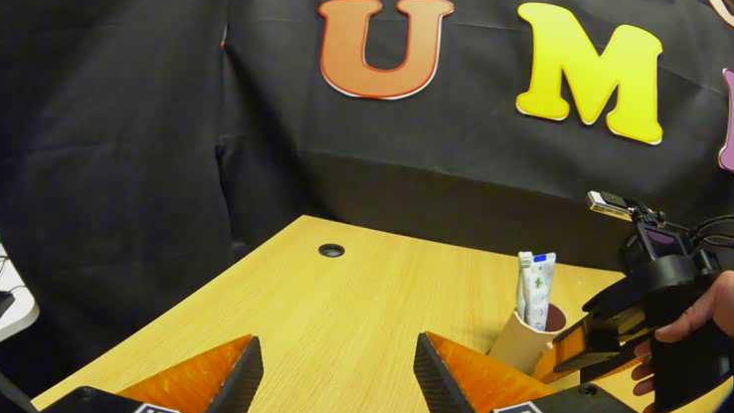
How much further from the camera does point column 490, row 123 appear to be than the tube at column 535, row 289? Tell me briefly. by 10.2 inches
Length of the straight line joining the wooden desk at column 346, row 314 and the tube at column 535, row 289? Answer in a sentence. My estimate is 10.0 inches.
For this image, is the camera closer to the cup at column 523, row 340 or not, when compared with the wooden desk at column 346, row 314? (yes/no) Yes.
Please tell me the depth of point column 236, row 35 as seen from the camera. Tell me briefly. Somewhere near 24.9 inches.
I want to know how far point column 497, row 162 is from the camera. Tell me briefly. 23.6 inches.
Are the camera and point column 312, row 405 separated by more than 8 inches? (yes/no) Yes.
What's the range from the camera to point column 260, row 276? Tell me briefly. Depth: 18.9 inches.
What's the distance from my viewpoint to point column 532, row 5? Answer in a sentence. The camera is 18.3 inches from point column 532, row 5.
